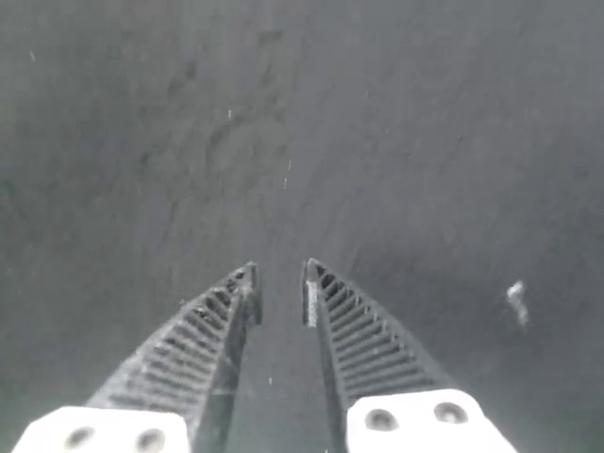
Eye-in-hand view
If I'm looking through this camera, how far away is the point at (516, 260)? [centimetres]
18.9 centimetres
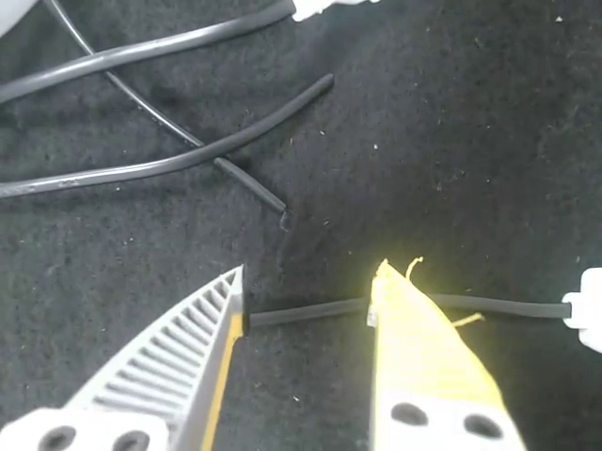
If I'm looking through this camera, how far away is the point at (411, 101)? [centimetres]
15.1 centimetres
